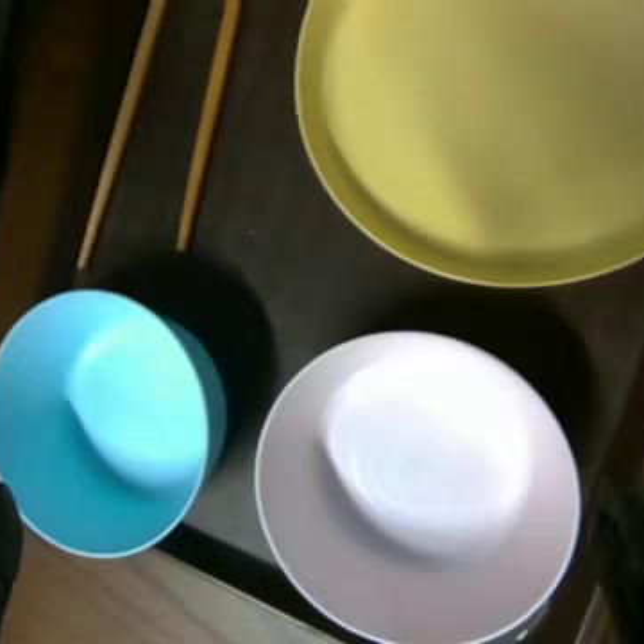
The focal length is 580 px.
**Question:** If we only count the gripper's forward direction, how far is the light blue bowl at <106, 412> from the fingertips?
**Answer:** 7.3 in

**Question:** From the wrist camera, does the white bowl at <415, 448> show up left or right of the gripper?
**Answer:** Right

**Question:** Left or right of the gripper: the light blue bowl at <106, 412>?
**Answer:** Left

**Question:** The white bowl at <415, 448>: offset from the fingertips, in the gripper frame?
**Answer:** Right 2.1 in / down 3.3 in / forward 5.3 in

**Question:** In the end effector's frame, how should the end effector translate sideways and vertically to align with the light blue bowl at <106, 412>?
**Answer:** Left 3.9 in / down 3.9 in

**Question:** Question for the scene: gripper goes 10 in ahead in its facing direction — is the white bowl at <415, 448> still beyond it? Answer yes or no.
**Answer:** No

